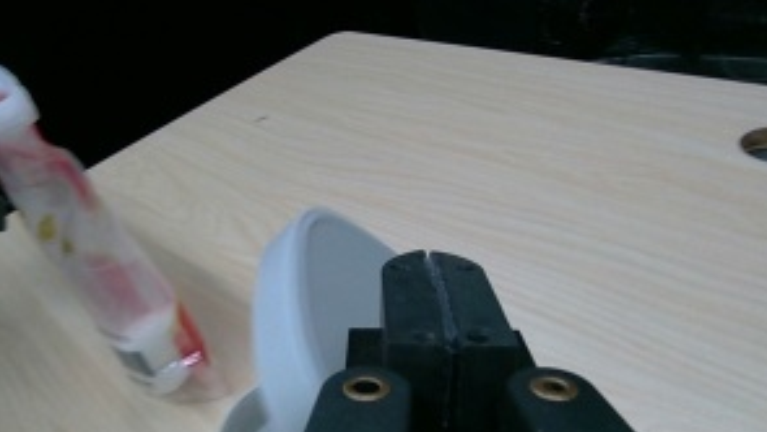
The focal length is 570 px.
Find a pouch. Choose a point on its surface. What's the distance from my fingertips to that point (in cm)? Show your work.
Where the fingertips would meet: pixel (423, 305), depth: about 11.2 cm
Pouch: pixel (81, 245), depth: about 24.8 cm
Ahead = object depth - fingertip depth = 24.8 - 11.2 = 13.6 cm
Right of the fingertips: about -13.9 cm
Down from the fingertips: about -1.6 cm
Distance = sqrt(ahead^2 + right^2 + down^2) = sqrt(13.6^2 + (-13.9)^2 + (-1.6)^2) = 19.5 cm
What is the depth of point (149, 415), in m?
0.323
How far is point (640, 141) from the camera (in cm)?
42.4
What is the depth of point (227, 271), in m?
0.408
